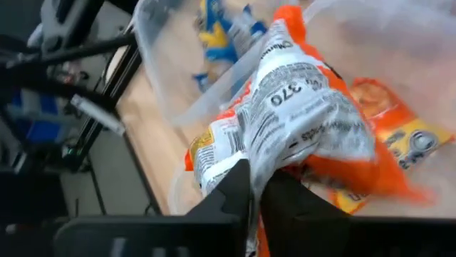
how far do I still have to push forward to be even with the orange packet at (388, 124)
0.132 meters
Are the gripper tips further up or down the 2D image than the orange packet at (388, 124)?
down
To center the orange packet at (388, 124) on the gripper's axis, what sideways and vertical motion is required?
0.154 meters right, 0.023 meters down
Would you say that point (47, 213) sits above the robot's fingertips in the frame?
no
